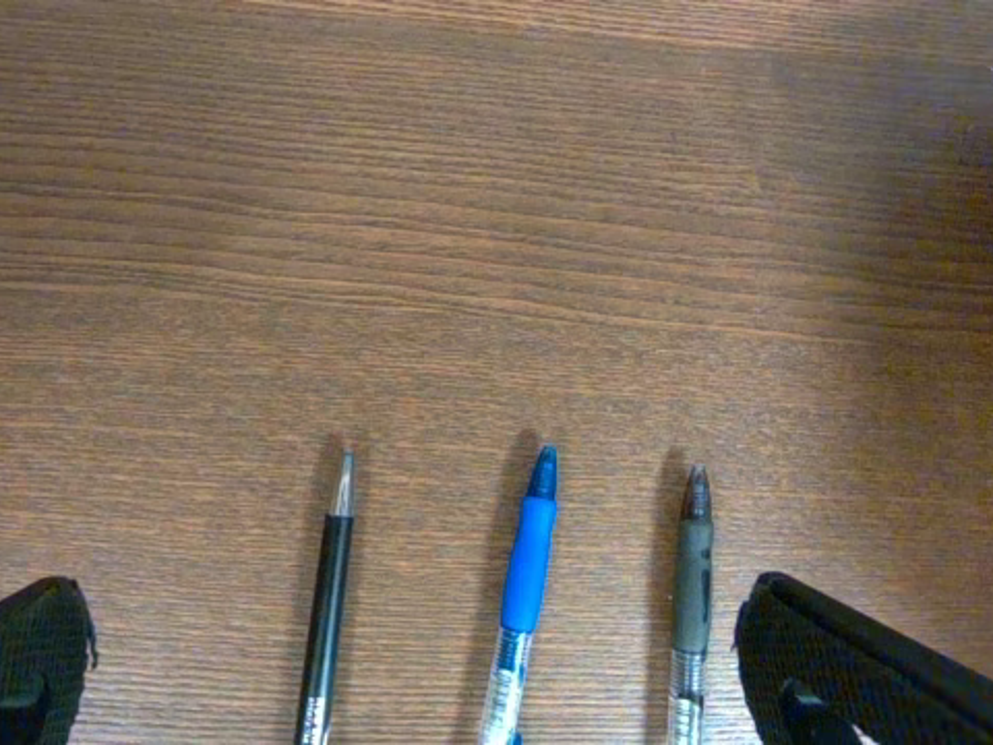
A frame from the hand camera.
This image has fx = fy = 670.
(1) Current distance from fingertips to the blue pen at pixel x=528, y=570? Use cm.
Solution: 11.9
